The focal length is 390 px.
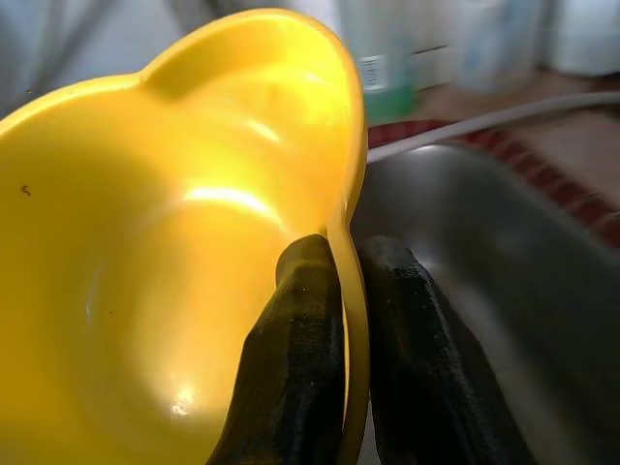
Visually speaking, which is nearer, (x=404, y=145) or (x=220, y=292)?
(x=220, y=292)

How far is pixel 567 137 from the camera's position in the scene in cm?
26.5

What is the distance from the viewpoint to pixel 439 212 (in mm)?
329

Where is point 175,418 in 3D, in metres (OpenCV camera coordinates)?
(-0.042, 0.061, 0.122)

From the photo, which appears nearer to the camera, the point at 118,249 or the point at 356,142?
the point at 356,142

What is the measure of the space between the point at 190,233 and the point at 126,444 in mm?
71

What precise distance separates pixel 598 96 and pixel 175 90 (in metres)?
0.308

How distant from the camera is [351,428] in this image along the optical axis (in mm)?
62

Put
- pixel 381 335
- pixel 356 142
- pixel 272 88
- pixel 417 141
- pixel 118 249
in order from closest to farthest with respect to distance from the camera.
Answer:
1. pixel 381 335
2. pixel 356 142
3. pixel 272 88
4. pixel 118 249
5. pixel 417 141

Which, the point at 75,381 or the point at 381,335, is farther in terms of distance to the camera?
the point at 75,381

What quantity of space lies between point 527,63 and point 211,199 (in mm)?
305

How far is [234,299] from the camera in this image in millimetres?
130

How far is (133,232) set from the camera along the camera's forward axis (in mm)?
148

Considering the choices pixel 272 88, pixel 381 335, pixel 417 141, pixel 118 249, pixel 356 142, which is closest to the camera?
pixel 381 335

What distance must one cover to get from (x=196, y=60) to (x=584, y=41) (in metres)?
0.344

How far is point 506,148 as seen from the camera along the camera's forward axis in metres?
0.271

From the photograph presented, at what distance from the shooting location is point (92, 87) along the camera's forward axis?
0.131m

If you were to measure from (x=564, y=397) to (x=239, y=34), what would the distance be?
0.285m

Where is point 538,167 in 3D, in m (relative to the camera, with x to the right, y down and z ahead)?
(0.149, -0.038, 0.247)

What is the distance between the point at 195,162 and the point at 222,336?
6.4 cm

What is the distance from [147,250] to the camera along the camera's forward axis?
5.76 inches

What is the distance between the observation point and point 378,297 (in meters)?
0.067

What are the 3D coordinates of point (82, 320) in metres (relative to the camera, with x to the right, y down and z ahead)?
(-0.082, 0.034, 0.140)
